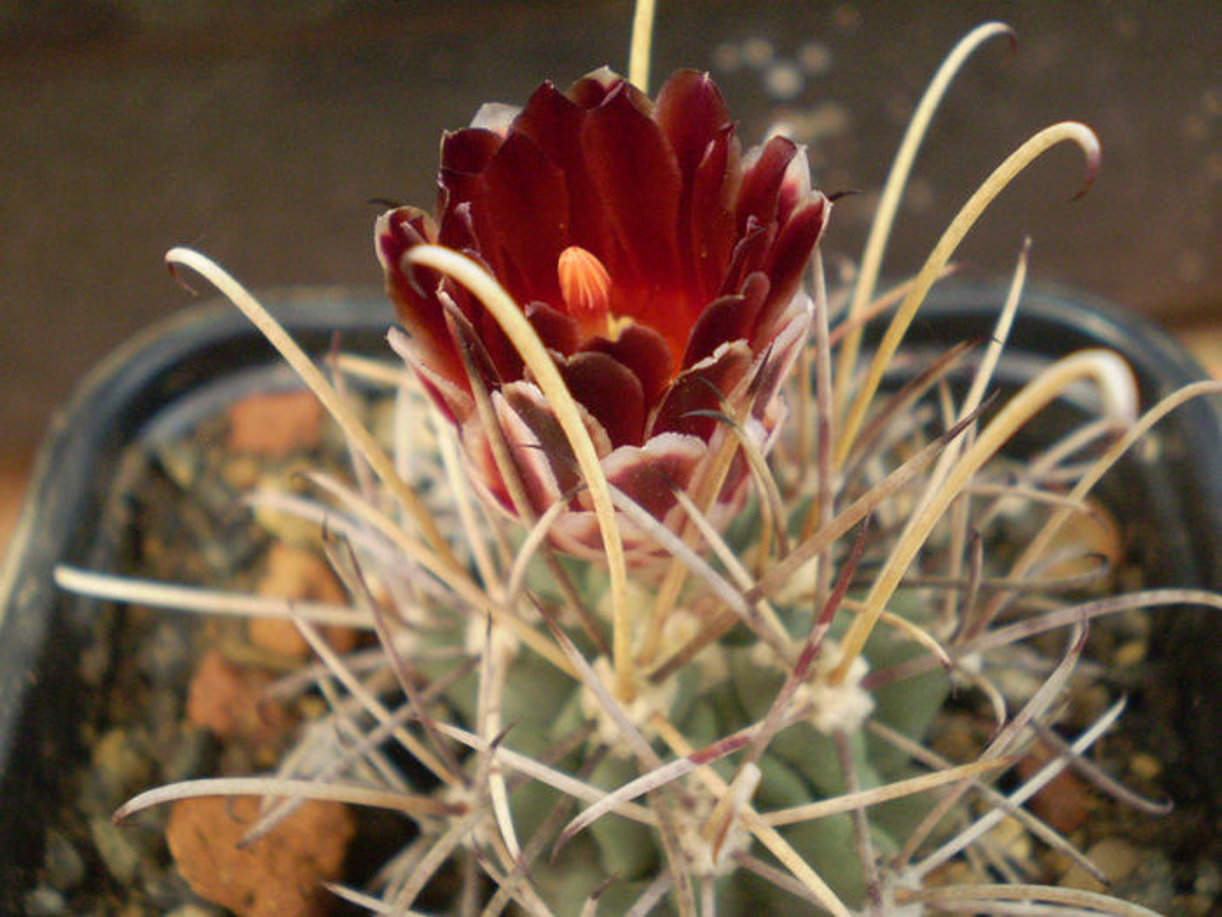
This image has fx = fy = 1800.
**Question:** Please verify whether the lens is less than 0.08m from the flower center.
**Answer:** no

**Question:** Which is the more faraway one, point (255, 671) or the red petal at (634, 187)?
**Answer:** point (255, 671)

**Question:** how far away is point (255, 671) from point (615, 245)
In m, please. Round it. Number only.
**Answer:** 0.06

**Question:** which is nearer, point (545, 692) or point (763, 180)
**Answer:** point (763, 180)

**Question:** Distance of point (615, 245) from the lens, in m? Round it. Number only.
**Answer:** 0.11

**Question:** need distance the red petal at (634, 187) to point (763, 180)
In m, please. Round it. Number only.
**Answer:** 0.01

